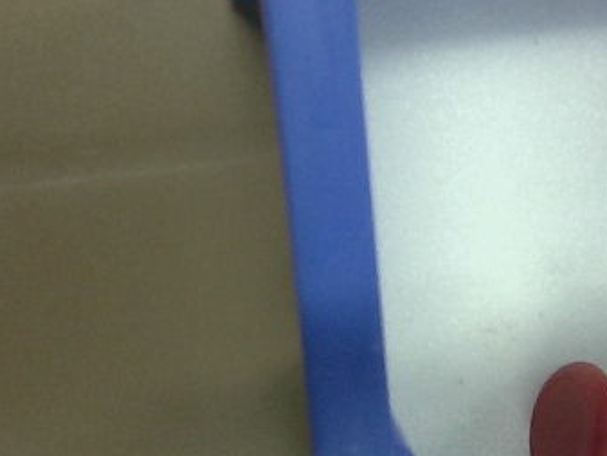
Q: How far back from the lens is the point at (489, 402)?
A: 24.8 centimetres or so.
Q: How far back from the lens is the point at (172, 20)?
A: 23.6 centimetres or so.
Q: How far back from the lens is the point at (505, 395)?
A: 24.8 centimetres or so.
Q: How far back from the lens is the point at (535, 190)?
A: 23.8 centimetres or so.
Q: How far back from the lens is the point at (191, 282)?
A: 25.3 centimetres or so.
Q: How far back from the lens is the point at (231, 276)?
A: 25.3 centimetres or so.
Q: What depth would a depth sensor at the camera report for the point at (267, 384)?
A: Maybe 26.1 centimetres.
